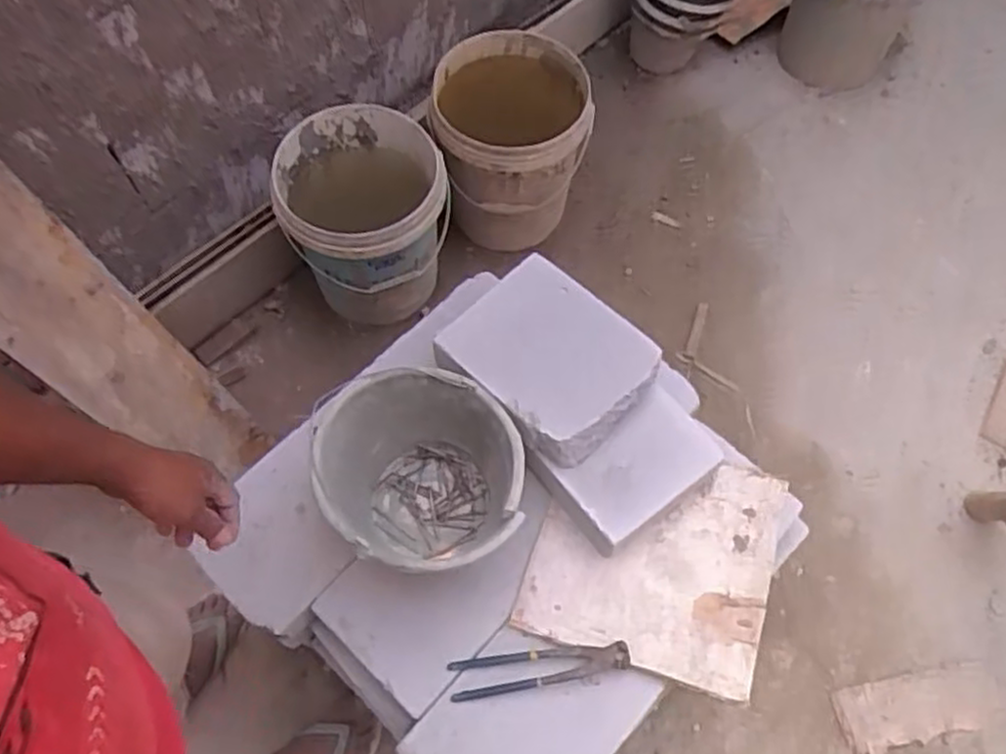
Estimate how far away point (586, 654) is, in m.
0.919
